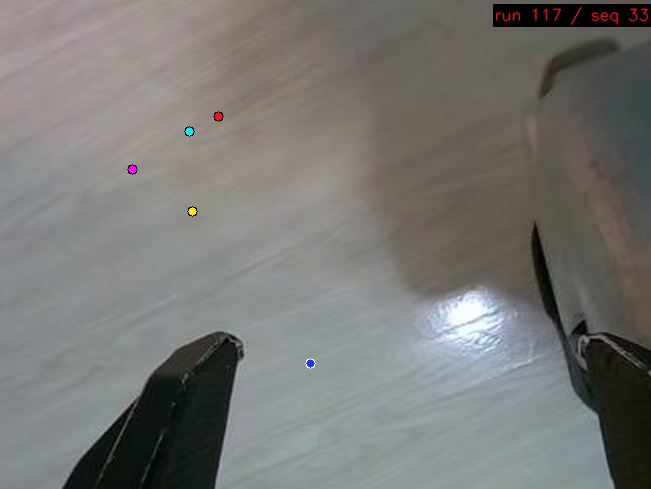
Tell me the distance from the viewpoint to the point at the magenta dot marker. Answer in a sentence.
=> The point at the magenta dot marker lies at roughly 19.6 inches from the camera.
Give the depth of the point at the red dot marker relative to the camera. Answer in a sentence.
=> Looking through the camera, the point at the red dot marker is about 19.1 inches away.
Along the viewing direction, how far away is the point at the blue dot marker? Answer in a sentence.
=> The distance between the lens and the point at the blue dot marker is 20.1 inches.
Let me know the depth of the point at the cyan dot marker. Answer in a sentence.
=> The camera depth at the point at the cyan dot marker is 19.2 inches.
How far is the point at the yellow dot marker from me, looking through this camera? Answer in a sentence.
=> Relative to the camera, the point at the yellow dot marker sits at a depth of 19.6 inches.
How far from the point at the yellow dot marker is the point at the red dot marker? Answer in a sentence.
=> The real-world distance between the point at the red dot marker and the point at the yellow dot marker is approximately 3.2 inches.
